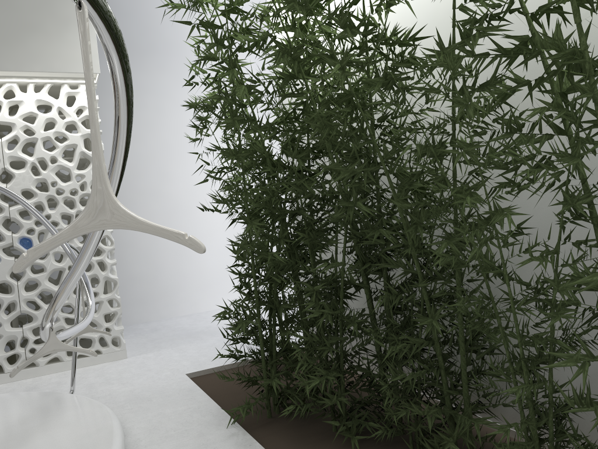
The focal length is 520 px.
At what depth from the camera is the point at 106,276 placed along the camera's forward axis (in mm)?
5797

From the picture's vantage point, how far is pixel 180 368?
519cm

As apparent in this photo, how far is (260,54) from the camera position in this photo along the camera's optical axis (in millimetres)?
9181

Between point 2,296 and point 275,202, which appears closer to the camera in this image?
point 275,202

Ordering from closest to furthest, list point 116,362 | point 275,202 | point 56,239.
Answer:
point 56,239 < point 275,202 < point 116,362

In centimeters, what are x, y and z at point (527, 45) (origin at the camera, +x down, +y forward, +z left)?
(-80, 230, -101)

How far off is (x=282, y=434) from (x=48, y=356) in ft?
10.9

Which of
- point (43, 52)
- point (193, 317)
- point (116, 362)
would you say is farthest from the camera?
point (193, 317)

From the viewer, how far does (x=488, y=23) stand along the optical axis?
232 cm

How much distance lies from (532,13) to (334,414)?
2.57m

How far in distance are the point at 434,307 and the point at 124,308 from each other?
246 inches

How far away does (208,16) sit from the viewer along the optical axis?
28.8 feet

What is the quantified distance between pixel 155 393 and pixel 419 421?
2505 mm

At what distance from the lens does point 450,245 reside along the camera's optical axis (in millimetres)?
2374

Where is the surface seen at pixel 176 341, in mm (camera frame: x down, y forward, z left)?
(1463, 6470, 1536)

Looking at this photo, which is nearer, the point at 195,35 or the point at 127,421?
the point at 127,421

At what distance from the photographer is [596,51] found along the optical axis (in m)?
2.38

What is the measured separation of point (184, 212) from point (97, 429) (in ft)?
17.7

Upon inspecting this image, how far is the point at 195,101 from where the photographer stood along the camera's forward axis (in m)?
4.59

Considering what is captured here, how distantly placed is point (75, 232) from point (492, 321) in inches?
104

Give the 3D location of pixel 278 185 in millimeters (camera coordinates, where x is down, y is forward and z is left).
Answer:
(-261, 3426, 137)

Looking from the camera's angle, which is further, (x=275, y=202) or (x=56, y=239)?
(x=275, y=202)

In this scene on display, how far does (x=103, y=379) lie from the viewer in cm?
508
